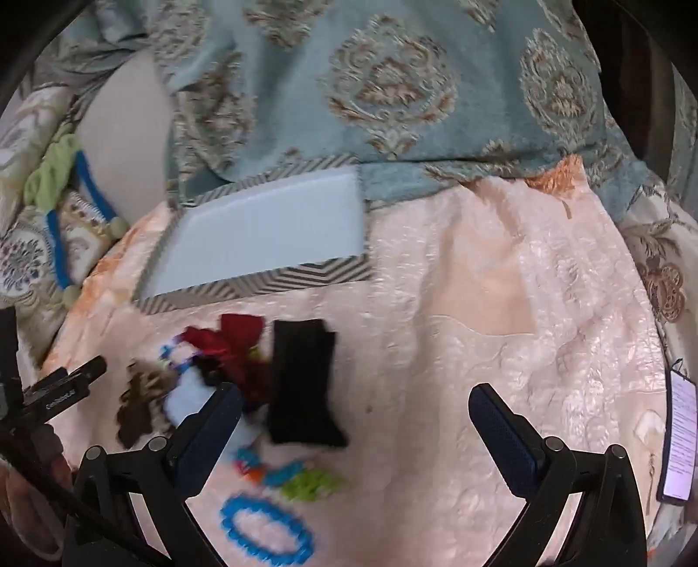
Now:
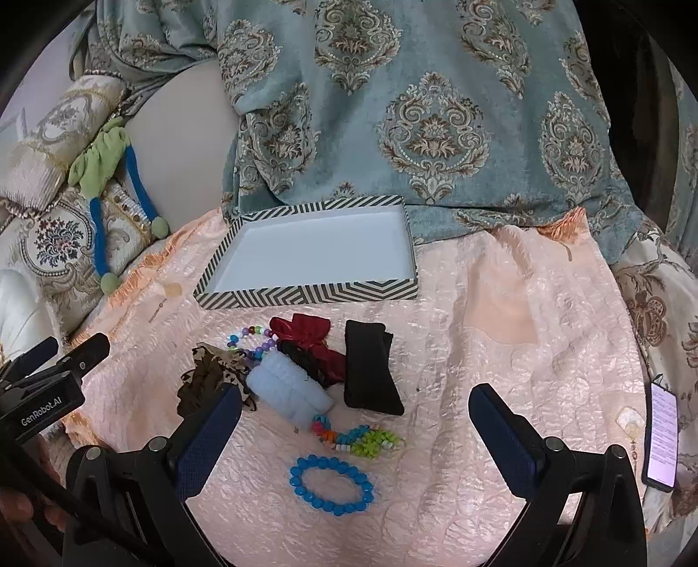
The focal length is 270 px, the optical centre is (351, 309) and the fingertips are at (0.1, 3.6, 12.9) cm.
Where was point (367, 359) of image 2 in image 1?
[297, 372]
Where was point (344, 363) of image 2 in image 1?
[271, 377]
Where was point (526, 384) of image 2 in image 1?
[521, 393]
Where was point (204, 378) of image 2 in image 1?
[132, 402]
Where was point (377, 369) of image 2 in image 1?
[309, 386]
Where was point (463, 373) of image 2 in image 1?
[430, 386]
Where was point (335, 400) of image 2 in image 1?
[261, 428]
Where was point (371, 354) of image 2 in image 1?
[302, 365]
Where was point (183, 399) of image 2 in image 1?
[118, 425]
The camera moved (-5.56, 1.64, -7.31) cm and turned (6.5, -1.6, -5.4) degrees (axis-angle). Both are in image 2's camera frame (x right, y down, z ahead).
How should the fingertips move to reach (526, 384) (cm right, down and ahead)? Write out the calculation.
Same point in image 1: (521, 393)
Lens distortion: large, but it has little effect on this depth
With the camera's turn undone = (521, 393) rotated by (-6.5, 1.6, 5.4) degrees = (529, 447)
Disparity in y = 447 - 384 = 63 px
Pixels from centre = 447 - 309 = 138 px
Depth = (focal length · move down - pixels from centre · move ahead) / disparity = (270 · 1.64 - 138 · (-7.31)) / 63 = (442.8 - (-1008.78)) / 63 = 1451.58 / 63 = 23.0 cm
Right of the camera ≈ 18.3 cm
Down from the camera ≈ 7.8 cm
From the fingertips = (right, down, depth) - fingertips = (18.3, 7.8, 23.0) - (0.1, 3.6, 12.9) = (18.2, 4.2, 10.1) cm
Is that point where the fingertips would close? no
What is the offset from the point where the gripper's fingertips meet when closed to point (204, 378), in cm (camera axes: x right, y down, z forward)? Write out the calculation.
Same point in image 1: (132, 402)
Lens distortion: too large to triangulate
Estimated depth ≈ 26.5 cm
Right of the camera ≈ -16.6 cm
Down from the camera ≈ 7.7 cm
From the fingertips = (right, down, depth) - fingertips = (-16.6, 7.7, 26.5) - (0.1, 3.6, 12.9) = (-16.7, 4.1, 13.6) cm
Is that point where the fingertips would close? no
